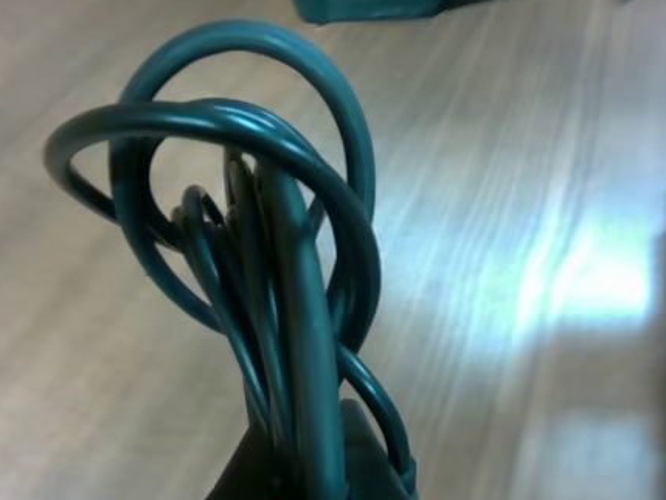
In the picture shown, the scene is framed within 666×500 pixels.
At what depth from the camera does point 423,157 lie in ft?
1.37

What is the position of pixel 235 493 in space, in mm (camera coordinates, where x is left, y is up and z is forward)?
(12, -29, 60)

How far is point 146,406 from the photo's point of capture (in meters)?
0.28

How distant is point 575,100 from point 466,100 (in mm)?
122

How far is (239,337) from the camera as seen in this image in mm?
85

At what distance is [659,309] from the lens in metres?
0.40

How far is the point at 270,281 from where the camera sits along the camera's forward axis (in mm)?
81

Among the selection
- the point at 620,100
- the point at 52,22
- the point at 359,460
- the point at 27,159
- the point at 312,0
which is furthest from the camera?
the point at 620,100

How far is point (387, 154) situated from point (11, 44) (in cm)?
30.8

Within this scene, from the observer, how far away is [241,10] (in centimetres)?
45.6

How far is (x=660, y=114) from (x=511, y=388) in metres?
0.36

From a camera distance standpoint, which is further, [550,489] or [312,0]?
[550,489]

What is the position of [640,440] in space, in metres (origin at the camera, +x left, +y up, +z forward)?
(-0.207, -0.128, 0.344)

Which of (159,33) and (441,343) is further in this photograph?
(159,33)

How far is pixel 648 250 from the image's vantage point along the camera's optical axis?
1.401 ft

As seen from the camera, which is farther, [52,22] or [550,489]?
[52,22]

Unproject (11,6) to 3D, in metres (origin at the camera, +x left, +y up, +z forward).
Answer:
(0.263, 0.199, 0.397)

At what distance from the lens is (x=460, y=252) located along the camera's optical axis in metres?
0.38

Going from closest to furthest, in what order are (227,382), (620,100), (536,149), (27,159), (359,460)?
1. (359,460)
2. (227,382)
3. (27,159)
4. (536,149)
5. (620,100)

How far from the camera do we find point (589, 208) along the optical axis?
1.426 ft

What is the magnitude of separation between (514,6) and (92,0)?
0.43 metres

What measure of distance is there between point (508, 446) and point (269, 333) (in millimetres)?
292

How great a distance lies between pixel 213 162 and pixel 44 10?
0.20 meters
